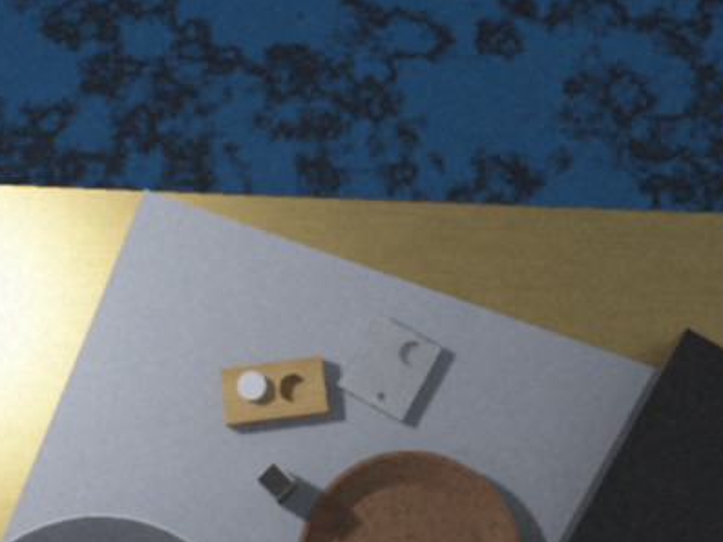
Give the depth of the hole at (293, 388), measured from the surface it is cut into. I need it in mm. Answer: 10
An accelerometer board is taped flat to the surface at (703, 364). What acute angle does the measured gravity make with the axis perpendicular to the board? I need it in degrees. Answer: 0
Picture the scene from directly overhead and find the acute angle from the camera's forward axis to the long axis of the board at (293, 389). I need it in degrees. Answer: 84
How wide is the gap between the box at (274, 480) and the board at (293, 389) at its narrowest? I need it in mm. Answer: 33
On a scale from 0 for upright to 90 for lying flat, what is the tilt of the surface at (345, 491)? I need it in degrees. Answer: 50
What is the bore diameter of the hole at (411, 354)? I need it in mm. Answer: 18
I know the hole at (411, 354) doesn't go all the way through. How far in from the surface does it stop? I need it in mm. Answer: 7
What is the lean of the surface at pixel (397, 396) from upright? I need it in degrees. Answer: 90
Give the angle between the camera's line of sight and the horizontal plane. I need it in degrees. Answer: 77
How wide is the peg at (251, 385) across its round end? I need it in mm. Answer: 20
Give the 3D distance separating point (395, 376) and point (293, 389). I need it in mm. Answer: 75
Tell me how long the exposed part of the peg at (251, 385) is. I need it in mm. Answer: 9
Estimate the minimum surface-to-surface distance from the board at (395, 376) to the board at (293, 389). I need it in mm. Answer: 8
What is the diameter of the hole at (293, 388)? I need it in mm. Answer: 20
